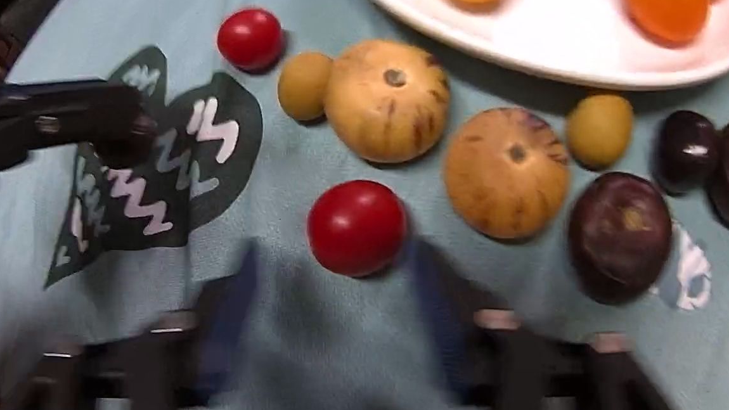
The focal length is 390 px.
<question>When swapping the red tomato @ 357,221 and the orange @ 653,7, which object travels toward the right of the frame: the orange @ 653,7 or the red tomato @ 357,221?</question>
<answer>the red tomato</answer>
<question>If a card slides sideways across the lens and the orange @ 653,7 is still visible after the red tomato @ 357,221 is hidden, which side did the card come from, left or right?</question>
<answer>left</answer>
